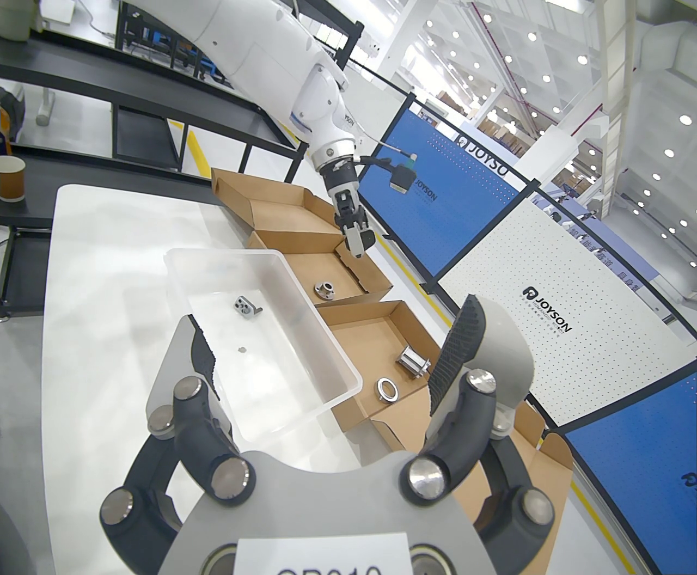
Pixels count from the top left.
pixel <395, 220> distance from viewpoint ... 1.034 meters
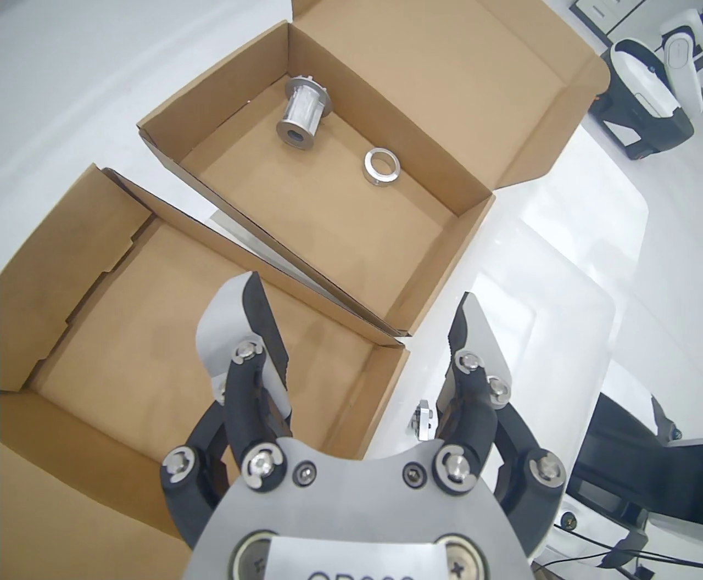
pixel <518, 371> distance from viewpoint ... 0.359 meters
